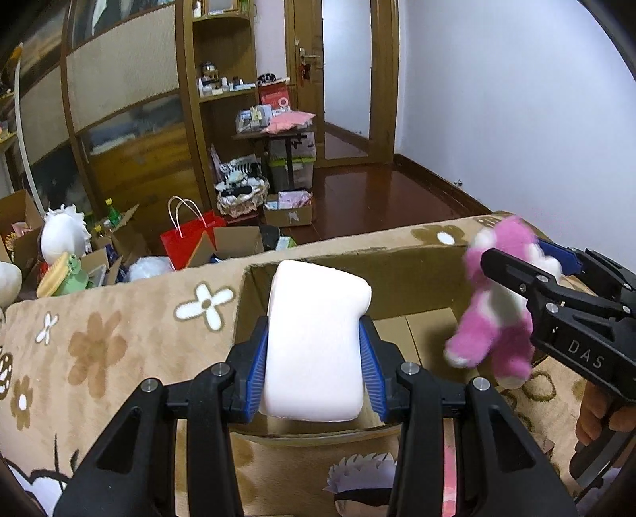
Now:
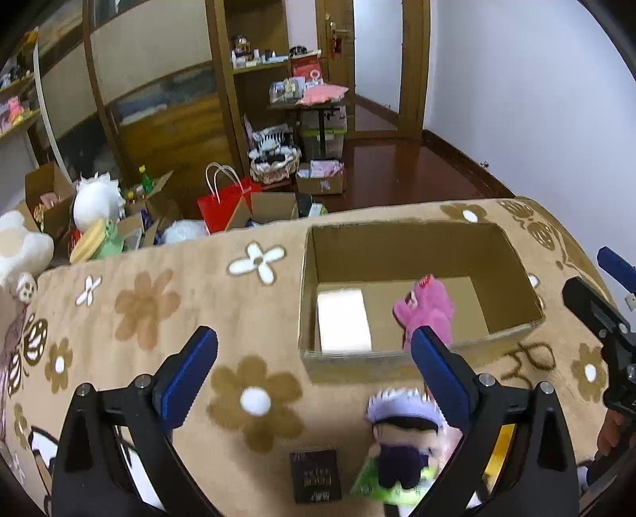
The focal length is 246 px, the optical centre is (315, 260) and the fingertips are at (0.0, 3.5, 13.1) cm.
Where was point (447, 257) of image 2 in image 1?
[420, 289]
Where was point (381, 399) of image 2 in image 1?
[344, 467]
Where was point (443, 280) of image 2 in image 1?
[419, 314]
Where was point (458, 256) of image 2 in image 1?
[434, 286]
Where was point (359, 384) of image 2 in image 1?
[319, 448]
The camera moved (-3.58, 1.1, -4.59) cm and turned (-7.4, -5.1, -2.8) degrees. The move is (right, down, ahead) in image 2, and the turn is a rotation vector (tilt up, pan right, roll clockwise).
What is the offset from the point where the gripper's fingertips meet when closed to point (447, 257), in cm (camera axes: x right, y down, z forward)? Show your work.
Same point in image 1: (420, 289)
Lens distortion: too large to triangulate
Depth ≈ 29.1 cm
Right of the camera ≈ 17.5 cm
Down from the camera ≈ -0.3 cm
From the fingertips = (right, down, depth) - fingertips = (17.5, -0.3, 29.1) - (0.0, 3.5, 13.1) = (17.5, -3.8, 16.0) cm
Between the fingers? no
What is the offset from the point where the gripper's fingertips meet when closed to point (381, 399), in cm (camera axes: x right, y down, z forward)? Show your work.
Same point in image 1: (344, 467)
Lens distortion: too large to triangulate
Depth ≈ 20.8 cm
Right of the camera ≈ 6.5 cm
Down from the camera ≈ 13.8 cm
From the fingertips = (right, down, depth) - fingertips = (6.5, 13.8, 20.8) - (0.0, 3.5, 13.1) = (6.5, 10.3, 7.7) cm
Between the fingers? no
